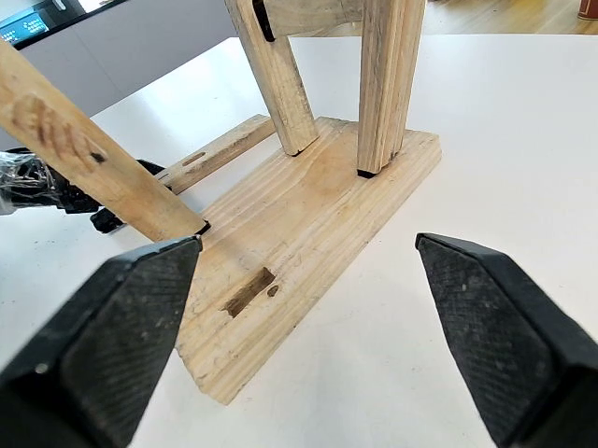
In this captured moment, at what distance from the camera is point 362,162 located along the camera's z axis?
22.3 cm

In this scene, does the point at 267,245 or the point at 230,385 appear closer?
the point at 230,385

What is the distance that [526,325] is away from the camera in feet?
0.176

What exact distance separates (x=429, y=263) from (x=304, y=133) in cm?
22.3

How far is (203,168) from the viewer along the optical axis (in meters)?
0.349

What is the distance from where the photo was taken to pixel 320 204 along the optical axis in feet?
0.733

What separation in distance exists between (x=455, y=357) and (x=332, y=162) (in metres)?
0.203

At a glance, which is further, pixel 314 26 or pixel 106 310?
pixel 314 26

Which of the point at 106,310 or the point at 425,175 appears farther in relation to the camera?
the point at 425,175

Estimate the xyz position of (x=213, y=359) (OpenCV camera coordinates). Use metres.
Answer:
(-0.051, 0.071, 0.160)

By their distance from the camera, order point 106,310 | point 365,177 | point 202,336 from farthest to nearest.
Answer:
point 365,177 > point 202,336 > point 106,310

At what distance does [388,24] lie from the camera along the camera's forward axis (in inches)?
6.06

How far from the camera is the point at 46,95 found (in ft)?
0.519

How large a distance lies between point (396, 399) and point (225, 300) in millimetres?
113

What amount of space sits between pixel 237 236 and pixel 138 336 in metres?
0.163

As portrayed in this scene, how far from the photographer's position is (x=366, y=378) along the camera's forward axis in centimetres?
14.7

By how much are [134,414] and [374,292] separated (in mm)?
142

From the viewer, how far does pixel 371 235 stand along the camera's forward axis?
209mm

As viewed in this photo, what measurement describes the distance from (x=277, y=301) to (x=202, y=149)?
0.874 ft

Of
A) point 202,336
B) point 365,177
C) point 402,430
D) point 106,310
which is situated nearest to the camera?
point 106,310

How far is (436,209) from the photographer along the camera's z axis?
0.210 metres

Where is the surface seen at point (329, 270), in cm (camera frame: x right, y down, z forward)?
(1.7, 2.4, 19.0)

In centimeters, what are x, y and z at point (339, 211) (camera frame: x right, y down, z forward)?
(2.7, -1.7, 21.1)
